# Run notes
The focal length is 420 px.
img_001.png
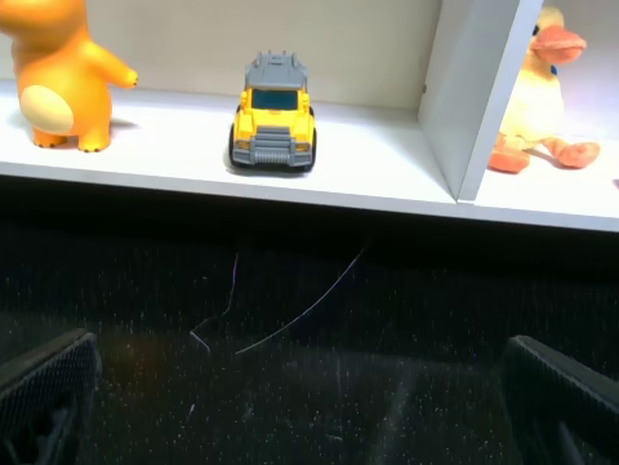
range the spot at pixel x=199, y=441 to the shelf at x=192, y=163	0.193m
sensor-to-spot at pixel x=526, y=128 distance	0.346m
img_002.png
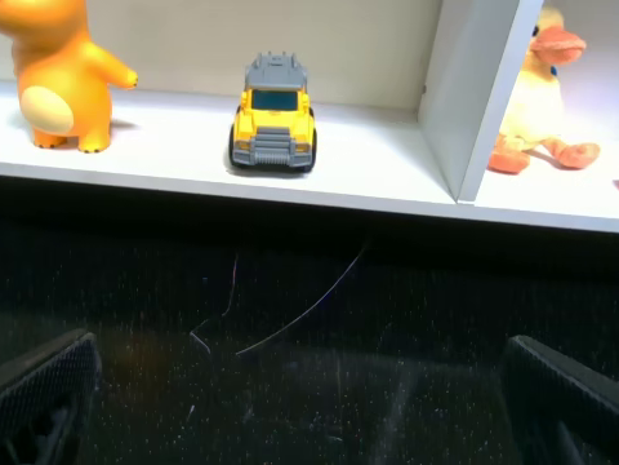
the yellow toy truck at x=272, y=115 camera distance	0.289m
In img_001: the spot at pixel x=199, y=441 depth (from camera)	0.233m
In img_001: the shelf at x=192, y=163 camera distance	0.315m
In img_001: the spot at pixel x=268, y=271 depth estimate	0.362m
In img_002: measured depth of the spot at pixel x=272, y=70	0.300m
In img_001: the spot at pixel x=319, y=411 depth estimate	0.257m
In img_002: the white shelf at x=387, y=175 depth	0.328m
